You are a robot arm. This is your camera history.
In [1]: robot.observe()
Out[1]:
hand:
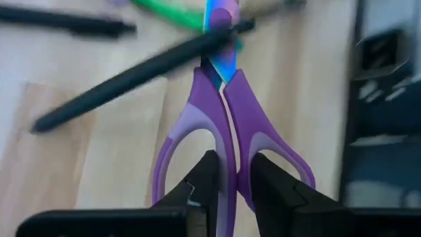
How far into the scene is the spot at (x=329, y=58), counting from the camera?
about 23.4 cm
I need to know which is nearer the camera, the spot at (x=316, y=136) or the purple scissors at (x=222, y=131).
the purple scissors at (x=222, y=131)
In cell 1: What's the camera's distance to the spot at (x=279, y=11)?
about 21.2 cm
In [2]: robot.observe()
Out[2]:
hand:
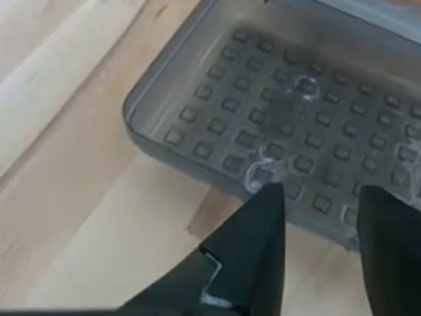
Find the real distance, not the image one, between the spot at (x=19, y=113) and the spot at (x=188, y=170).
about 9.7 cm
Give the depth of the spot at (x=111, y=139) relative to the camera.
about 27.7 cm
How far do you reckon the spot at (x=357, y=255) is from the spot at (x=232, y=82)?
about 12.0 cm
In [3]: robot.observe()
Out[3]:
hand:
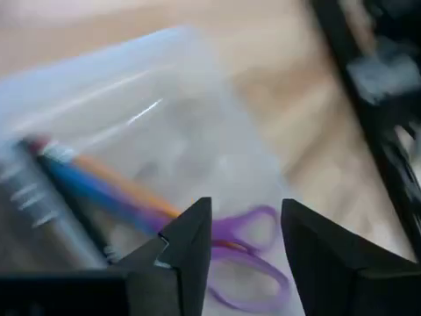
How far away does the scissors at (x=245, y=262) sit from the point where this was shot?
about 22.1 cm
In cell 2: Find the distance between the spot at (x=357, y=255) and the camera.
about 25.1 cm
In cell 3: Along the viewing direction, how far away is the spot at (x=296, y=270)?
about 8.9 cm
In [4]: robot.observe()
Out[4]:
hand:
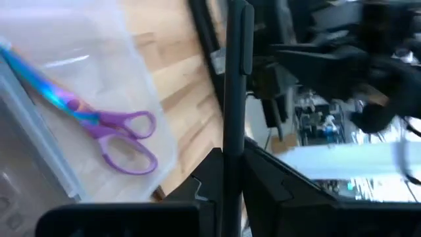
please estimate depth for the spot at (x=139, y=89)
about 29.1 cm
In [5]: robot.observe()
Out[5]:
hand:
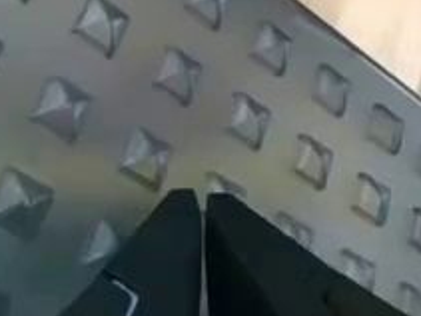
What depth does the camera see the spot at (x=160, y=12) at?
about 11.8 cm
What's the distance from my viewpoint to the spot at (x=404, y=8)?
about 24.2 cm
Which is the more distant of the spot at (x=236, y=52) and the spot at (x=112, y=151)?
the spot at (x=236, y=52)
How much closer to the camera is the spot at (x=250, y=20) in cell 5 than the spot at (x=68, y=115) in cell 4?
7.0 cm
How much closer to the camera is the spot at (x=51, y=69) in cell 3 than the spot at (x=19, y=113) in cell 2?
12.2 cm
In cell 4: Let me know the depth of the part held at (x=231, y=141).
about 9.2 cm
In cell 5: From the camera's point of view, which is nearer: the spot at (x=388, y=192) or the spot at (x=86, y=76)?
the spot at (x=86, y=76)
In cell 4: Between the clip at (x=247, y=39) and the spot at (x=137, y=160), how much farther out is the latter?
about 18.4 cm
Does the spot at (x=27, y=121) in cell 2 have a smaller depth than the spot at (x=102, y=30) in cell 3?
nope
